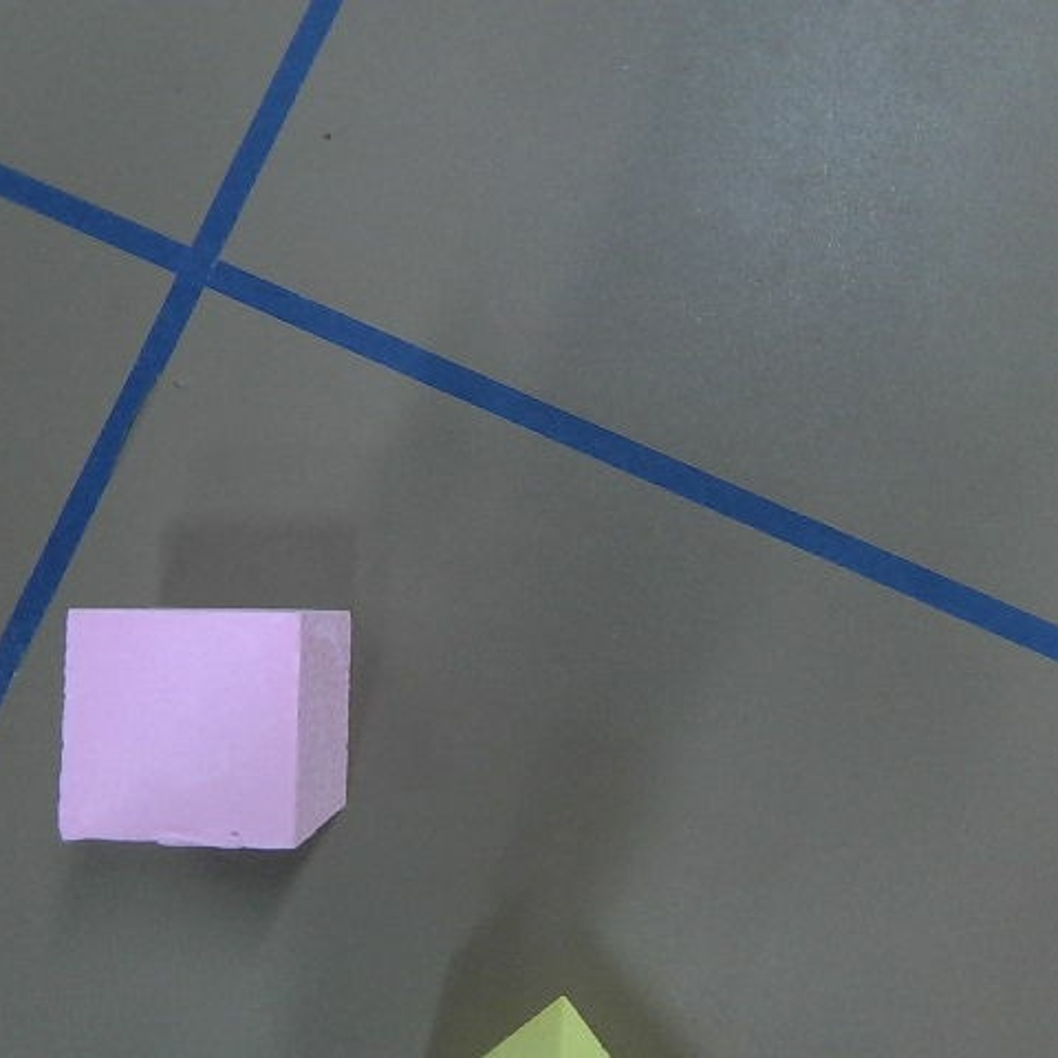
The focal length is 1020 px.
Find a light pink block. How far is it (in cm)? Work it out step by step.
Location: (206, 717)
Opposite edges: (203, 845), (206, 611)
Span in the image = √((206 - 203)² + (845 - 611)²) = 234 px
True span ≈ 6.0 cm
Depth = focal length × true span / span in the image = 1020 × 6.0 / 234 = 26.2 cm
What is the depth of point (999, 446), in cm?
31.8
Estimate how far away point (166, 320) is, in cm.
33.4
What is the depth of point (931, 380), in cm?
32.0
